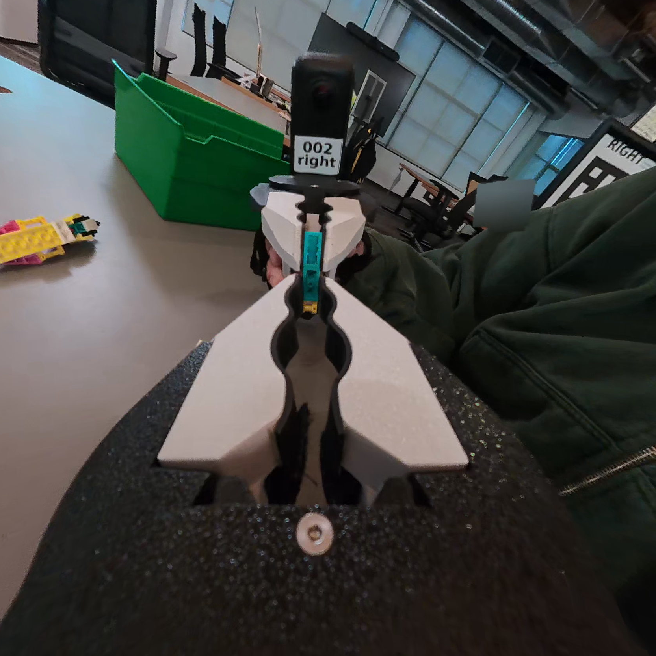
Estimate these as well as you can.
From where the picture was taken, the point at (64, 156) is about 34.0 centimeters away.
The camera sees the grey worktop at (35, 344) at a depth of 17.1 centimeters.
Weighing the point at (616, 381) against the point at (588, 116) for camera distance, the nearer is the point at (616, 381).
The range from the camera to the point at (18, 117) is 35.4 centimeters.
Out of the point at (18, 518) and the point at (481, 248), closest to the camera is the point at (18, 518).
The distance between the lens and the point at (274, 448) is 7.1 centimeters.
